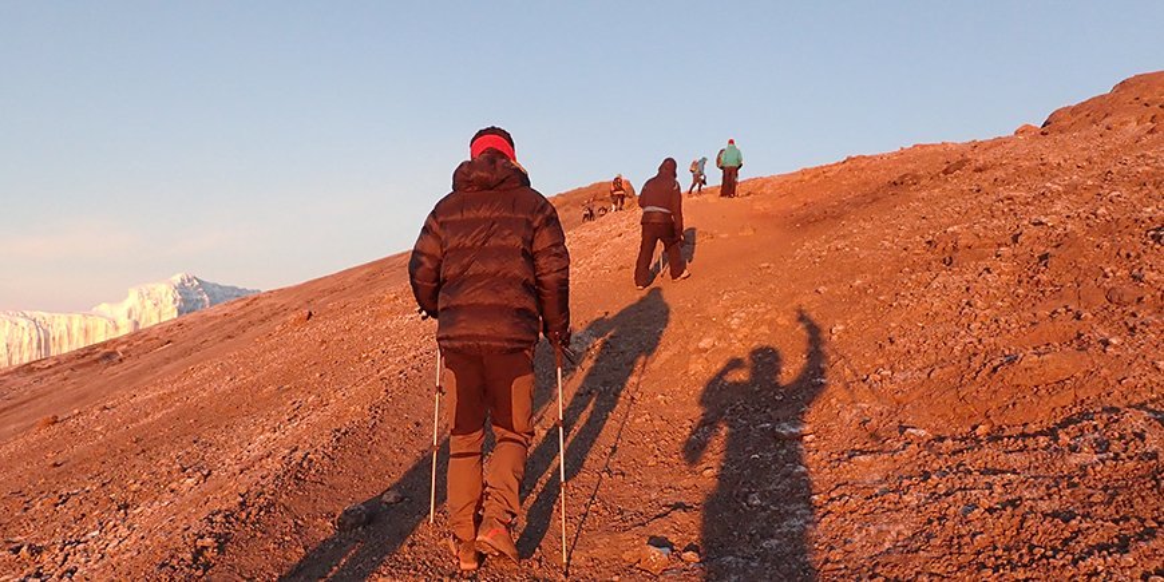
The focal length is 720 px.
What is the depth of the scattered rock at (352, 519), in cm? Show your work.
Endpoints: (334, 522), (371, 512)
Real size: about 30.2 cm
Size in the image = sqrt((371 - 334)^2 + (522 - 512)^2) = 38 px
Depth = focal length * real size / size in the image = 720 * 30.2 / 38 = 572.2 cm
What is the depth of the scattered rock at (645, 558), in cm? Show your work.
Endpoints: (623, 555), (673, 555)
Real size: about 33.4 cm
Size in the image = 673 - 623 = 50 px
Depth = focal length * real size / size in the image = 720 * 33.4 / 50 = 481.0 cm
